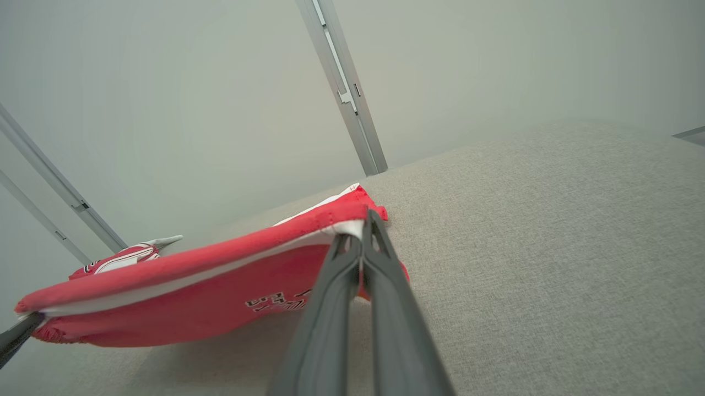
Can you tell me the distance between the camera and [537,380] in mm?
170

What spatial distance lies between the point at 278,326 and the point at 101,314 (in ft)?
0.47

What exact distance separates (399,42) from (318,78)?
22.2 cm

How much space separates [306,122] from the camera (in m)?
0.77

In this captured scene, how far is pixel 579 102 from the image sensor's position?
0.71 metres

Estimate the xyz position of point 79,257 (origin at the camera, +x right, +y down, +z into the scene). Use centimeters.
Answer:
(-93.2, 20.5, 88.7)

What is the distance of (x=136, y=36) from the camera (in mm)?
682

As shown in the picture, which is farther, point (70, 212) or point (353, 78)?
point (70, 212)

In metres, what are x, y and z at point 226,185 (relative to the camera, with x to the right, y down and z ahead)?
(-0.410, -0.036, 0.879)

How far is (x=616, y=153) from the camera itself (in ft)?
1.05

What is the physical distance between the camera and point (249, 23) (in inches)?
26.10

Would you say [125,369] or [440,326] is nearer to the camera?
[440,326]

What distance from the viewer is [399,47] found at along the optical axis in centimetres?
67.9

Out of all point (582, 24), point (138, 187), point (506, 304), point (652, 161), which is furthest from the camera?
point (138, 187)

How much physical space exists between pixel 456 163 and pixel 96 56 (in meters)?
0.97

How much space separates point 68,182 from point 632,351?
138.8 cm

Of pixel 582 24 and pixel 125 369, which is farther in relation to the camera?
pixel 582 24

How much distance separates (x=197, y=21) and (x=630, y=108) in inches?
45.55

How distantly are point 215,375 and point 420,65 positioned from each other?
0.74m

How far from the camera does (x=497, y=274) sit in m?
0.24

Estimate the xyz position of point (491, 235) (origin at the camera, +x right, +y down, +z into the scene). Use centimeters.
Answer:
(14.0, 3.9, 27.7)

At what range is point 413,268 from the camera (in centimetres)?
27.5

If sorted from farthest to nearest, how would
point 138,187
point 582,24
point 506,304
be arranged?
point 138,187 > point 582,24 > point 506,304
